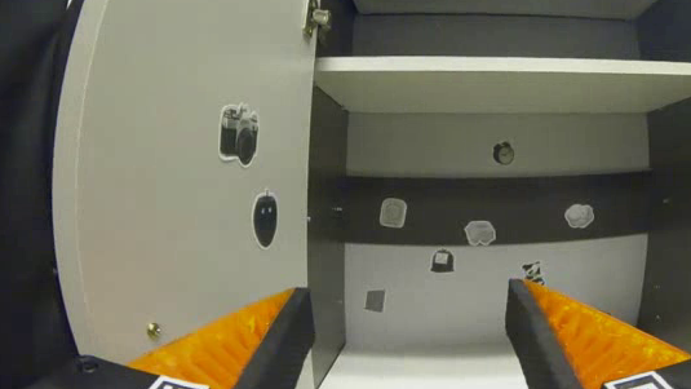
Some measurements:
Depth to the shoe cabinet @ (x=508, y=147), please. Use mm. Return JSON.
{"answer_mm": 473}

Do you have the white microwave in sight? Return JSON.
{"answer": false}

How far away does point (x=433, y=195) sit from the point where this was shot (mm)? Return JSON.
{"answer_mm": 512}

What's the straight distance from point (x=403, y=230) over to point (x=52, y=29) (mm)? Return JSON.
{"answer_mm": 884}

